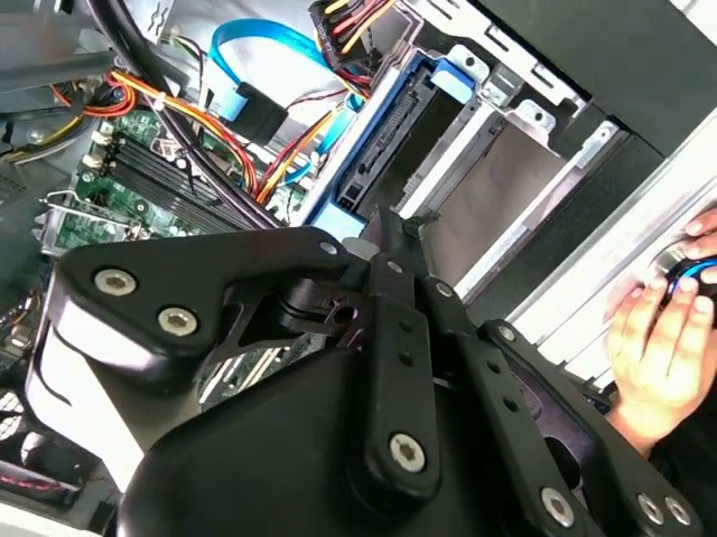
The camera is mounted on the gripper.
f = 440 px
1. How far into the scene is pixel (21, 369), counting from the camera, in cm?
The depth is 33.8 cm.
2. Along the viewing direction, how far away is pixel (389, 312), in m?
Maybe 0.094 m.
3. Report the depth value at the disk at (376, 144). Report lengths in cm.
The depth is 19.1 cm.
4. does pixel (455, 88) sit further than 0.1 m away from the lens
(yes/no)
Yes
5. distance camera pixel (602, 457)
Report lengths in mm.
Around 90 mm.
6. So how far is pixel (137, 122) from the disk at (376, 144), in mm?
~218 mm
